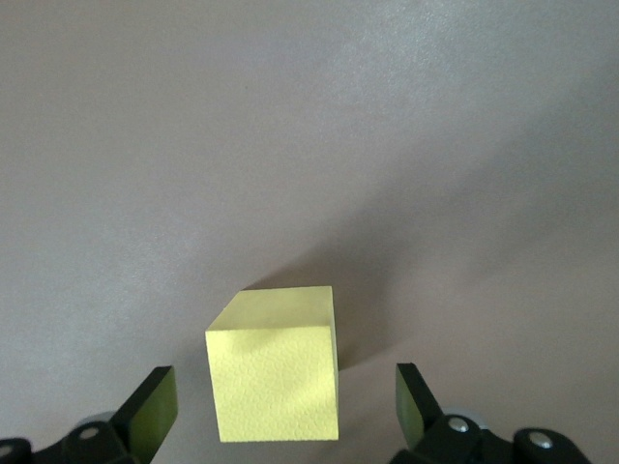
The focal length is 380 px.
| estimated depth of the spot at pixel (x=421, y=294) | 22.9 cm. |
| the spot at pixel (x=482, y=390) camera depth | 23.8 cm. |
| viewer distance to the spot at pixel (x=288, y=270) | 23.2 cm. |
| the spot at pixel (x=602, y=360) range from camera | 22.9 cm. |
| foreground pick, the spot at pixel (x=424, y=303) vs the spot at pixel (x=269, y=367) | The spot at pixel (x=269, y=367). |
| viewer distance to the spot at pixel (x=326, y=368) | 16.5 cm. |
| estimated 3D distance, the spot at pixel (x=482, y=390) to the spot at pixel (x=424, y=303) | 7.0 cm. |
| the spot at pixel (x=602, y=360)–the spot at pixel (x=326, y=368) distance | 18.5 cm. |
